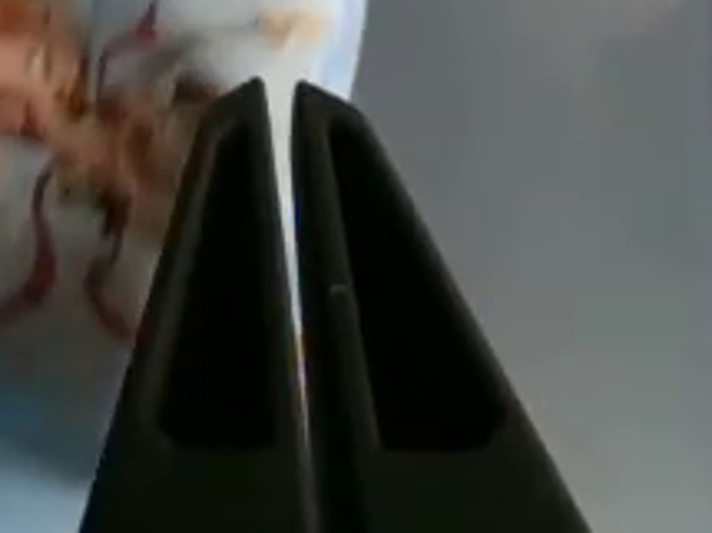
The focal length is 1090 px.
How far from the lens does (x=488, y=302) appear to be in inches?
10.34

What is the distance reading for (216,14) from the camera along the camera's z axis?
0.146 meters

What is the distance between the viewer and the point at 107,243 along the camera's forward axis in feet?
0.413

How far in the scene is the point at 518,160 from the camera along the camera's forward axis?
29.1 cm

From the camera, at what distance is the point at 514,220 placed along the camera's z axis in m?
0.278

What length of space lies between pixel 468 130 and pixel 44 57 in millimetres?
172

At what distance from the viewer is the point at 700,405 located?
25.8cm

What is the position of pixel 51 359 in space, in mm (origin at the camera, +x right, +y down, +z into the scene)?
(-33, 10, 114)

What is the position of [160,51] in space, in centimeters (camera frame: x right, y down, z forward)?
(-2.7, -2.9, 14.1)

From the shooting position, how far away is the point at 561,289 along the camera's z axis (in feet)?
0.883

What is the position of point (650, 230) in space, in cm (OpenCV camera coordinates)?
(7.3, -1.0, 28.6)

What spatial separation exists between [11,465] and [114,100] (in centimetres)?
5.0

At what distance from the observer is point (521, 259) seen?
0.892ft

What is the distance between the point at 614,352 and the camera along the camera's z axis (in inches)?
10.30

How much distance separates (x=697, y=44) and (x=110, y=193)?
0.813ft
